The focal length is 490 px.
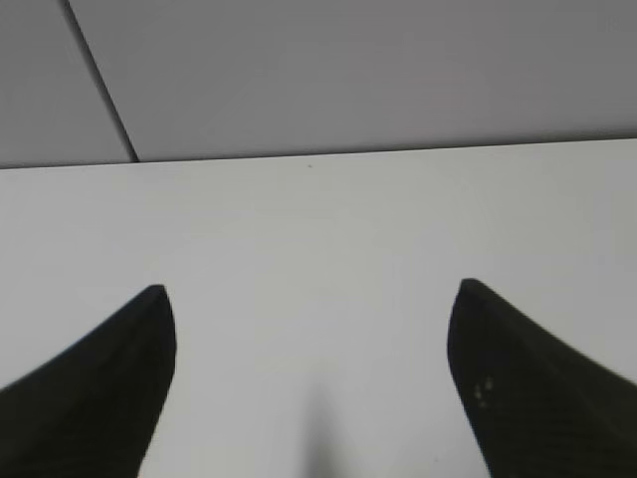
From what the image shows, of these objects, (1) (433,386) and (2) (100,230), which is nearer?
(1) (433,386)

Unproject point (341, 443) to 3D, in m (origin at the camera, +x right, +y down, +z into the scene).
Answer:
(0.009, 0.089, 0.196)

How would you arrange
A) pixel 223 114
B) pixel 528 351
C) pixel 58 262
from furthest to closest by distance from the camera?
pixel 223 114, pixel 58 262, pixel 528 351

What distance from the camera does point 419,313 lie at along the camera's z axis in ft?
0.749

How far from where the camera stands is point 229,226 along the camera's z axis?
25.9 centimetres

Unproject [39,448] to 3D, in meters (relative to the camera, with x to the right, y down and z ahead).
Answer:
(-0.036, 0.029, 0.063)

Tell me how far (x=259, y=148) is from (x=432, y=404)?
7.04 inches

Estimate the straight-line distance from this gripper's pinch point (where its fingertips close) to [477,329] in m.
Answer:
0.038

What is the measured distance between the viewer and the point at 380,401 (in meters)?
0.205

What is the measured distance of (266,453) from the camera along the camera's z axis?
0.639ft

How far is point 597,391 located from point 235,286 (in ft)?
0.602

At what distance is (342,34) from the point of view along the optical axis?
250 mm

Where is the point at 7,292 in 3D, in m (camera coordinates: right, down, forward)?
(-0.151, 0.034, 0.237)

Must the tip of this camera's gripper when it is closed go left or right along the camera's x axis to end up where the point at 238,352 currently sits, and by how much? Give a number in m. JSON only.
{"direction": "left", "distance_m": 0.035}

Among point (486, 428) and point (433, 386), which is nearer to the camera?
point (486, 428)

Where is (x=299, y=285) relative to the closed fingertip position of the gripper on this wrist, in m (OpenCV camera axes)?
(-0.009, 0.006, 0.116)

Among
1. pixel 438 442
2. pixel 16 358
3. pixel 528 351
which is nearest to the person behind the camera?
pixel 528 351

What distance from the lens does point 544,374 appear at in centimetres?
8.0

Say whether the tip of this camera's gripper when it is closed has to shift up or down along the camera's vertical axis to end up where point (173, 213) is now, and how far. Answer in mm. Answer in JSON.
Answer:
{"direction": "up", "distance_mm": 29}

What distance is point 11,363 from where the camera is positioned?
217 mm

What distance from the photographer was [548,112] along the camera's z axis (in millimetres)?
295

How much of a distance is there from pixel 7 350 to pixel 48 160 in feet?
0.411

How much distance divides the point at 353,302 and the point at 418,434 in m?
0.063

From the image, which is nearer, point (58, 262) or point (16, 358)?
point (16, 358)

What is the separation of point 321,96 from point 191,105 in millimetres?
74

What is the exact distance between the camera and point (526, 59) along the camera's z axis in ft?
0.879

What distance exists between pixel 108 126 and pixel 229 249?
0.109 m
